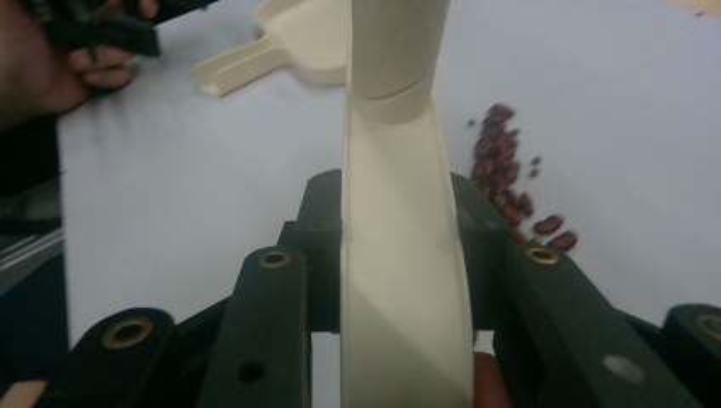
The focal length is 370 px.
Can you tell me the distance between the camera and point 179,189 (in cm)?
26.9

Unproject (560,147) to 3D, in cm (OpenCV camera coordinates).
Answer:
(12.7, -3.6, 23.3)

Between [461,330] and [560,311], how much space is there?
0.02 metres

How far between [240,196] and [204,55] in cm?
21.6

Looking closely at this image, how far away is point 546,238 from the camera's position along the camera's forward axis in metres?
0.20

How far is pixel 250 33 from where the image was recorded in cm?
39.8

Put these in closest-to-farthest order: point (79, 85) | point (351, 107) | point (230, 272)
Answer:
point (351, 107) → point (230, 272) → point (79, 85)

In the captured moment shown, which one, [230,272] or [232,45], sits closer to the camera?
[230,272]

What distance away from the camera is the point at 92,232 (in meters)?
0.26

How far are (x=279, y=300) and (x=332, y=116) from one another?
24.3 cm

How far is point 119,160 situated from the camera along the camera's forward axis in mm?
301

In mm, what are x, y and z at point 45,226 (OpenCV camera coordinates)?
(-1011, 75, 1178)

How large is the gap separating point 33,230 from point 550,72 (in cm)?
148.9

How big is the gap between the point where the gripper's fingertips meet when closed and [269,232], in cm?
13.6

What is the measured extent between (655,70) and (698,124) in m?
0.06

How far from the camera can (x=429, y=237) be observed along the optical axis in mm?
80

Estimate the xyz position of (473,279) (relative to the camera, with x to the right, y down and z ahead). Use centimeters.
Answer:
(2.5, 1.6, 8.0)

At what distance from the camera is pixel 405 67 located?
91 millimetres

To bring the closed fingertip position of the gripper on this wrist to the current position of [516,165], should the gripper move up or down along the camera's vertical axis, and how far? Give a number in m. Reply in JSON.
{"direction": "up", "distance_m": 0.030}

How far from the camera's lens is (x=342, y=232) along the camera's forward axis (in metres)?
0.08

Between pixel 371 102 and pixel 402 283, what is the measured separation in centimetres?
5.1

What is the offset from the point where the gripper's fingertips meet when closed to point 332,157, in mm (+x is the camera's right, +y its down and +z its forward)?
(-28, -39, 149)

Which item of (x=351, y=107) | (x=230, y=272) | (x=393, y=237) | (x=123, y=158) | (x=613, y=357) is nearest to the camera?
(x=613, y=357)

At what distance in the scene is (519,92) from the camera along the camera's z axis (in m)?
0.27

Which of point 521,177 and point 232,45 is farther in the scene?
point 232,45

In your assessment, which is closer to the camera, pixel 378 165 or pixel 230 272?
pixel 378 165

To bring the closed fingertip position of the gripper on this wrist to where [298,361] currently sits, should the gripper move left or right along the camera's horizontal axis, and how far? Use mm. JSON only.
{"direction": "left", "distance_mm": 17}
